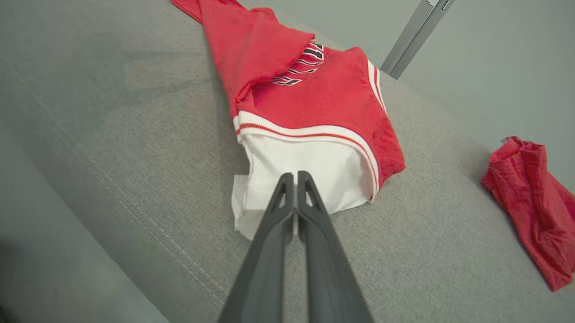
So which is further, the jersey seen at (323, 99) or point (363, 62)? Answer in a sentence.
Answer:
That's point (363, 62).
Is point (181, 63) more in the foreground than point (177, 118)? Write 1 for yes and 0 for no.
Answer:
0
The jersey seen at (323, 99) from point (177, 118), distance? Tell me briefly.
Answer:
Estimated: 5.5 inches.
depth of point (127, 61)
Answer in a sentence.
Answer:
That's 9.6 inches.
I'd like the distance from the camera to point (326, 228). Tell me briefly.
Answer:
Roughly 2.9 inches from the viewpoint.
Where along the depth axis is point (127, 94), counting from the camera? Answer in a sentence.
Answer:
It's 8.6 inches away.
Work out how far point (160, 281) is from the camera's viewpoint. Tell me briefly.
Answer:
Depth: 6.8 inches.
